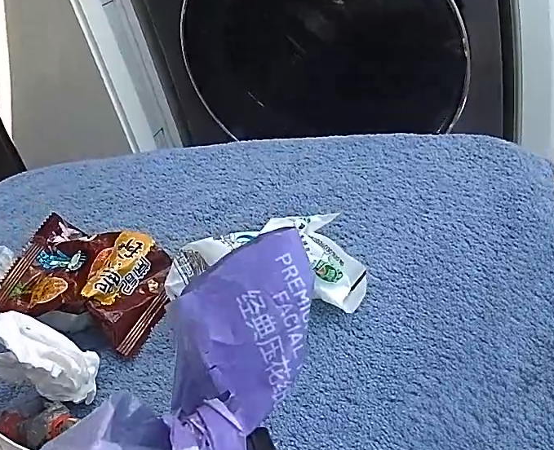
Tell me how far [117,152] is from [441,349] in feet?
2.775

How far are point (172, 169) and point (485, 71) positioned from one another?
54.7 centimetres

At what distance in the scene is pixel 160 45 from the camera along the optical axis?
896 millimetres

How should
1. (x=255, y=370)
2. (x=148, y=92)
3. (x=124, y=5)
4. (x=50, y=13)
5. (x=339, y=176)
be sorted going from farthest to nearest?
(x=148, y=92) > (x=124, y=5) > (x=50, y=13) > (x=339, y=176) > (x=255, y=370)

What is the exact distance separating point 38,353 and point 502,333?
0.805ft

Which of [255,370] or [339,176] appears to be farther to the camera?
[339,176]

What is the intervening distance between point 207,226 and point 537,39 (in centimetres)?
65.5

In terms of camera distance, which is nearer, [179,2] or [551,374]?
[551,374]

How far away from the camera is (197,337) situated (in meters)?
0.109

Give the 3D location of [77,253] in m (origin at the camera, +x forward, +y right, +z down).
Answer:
(0.319, -0.133, 0.017)

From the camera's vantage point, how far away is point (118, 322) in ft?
0.925

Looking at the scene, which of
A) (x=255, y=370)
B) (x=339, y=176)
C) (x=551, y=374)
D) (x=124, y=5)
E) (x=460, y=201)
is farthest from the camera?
(x=124, y=5)

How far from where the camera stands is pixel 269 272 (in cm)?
11.8

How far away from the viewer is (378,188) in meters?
0.376

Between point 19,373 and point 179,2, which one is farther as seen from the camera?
point 179,2

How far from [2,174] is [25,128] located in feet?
0.845

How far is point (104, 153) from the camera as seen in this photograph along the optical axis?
0.970 m

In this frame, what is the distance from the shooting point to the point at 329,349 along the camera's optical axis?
0.860 feet

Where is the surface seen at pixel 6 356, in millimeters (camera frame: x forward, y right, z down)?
(224, -137, 65)

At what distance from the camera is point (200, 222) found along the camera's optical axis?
38.3cm

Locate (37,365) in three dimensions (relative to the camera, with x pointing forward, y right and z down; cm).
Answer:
(22.3, -11.9, 6.9)

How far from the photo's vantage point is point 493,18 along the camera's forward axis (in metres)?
0.681

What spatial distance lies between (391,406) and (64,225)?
25.3cm
